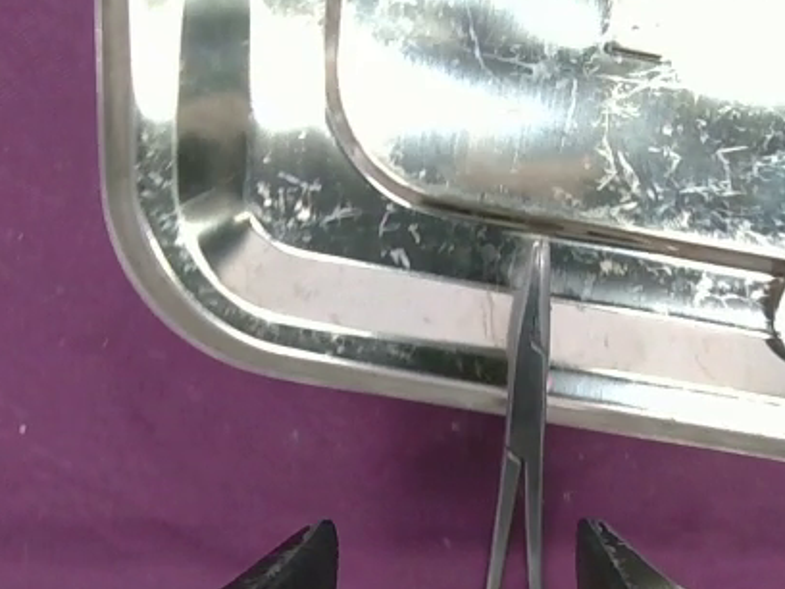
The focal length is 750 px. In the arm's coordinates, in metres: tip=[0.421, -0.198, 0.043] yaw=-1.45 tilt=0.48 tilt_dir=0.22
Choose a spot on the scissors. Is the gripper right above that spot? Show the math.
Scissors: pixel (531, 305)
Where the gripper would land: (467, 477)
Gap right in the picture: about 0.014 m
Gap up in the picture: about 0.041 m
Picture right, in the arm's axes = (cos(yaw), sin(yaw)) = (cos(-1.45), sin(-1.45)) = (0.121, -0.993)
Picture up, in the arm's axes = (-sin(yaw), cos(yaw)) = (0.993, 0.121)
Move = gap right * picture right + gap up * picture up = 0.014 * (0.121, -0.993) + 0.041 * (0.993, 0.121) = (0.042, -0.009) m
New position = tip + move = (0.421, -0.198) + (0.042, -0.009) = (0.463, -0.207) m
Distance to move = sqrt(0.042^2 + (-0.009)^2) = 0.043 m
Lined up (within 0.02 m)? 0.043 >= 0.02, so no
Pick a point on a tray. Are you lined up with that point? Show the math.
Tray: pixel (314, 255)
Where the gripper would land: (467, 477)
Gap right in the picture: about -0.030 m
Gap up in the picture: about 0.050 m
Picture right, in the arm's axes = (cos(yaw), sin(yaw)) = (cos(-1.45), sin(-1.45)) = (0.121, -0.993)
Picture up, in the arm's axes = (-sin(yaw), cos(yaw)) = (0.993, 0.121)
Move = gap right * picture right + gap up * picture up = -0.030 * (0.121, -0.993) + 0.050 * (0.993, 0.121) = (0.046, 0.036) m
New position = tip + move = (0.421, -0.198) + (0.046, 0.036) = (0.467, -0.162) m
Distance to move = sqrt(0.046^2 + 0.036^2) = 0.058 m
Lined up (within 0.02 m)? 0.058 >= 0.02, so no
